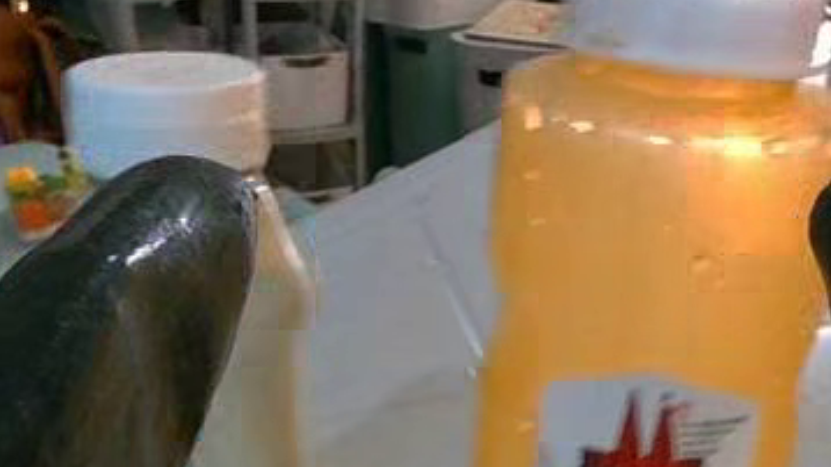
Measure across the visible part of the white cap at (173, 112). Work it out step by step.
Physical size ≈ 3.8 cm
Edges: (66, 116), (264, 109)
Size in pixels = √((264 − 66)² + (116 − 109)²) = 198 px
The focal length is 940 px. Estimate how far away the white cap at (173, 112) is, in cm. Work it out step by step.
Distance = focal length × physical size / size in pixels = 940 × 3.8 / 198 = 18.0 cm
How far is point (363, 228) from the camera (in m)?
0.47
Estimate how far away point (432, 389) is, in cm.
33.2
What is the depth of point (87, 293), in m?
0.07
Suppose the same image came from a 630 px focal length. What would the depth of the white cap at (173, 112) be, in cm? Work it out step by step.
Distance = focal length × physical size / size in pixels = 630 × 3.8 / 198 = 12.1 cm
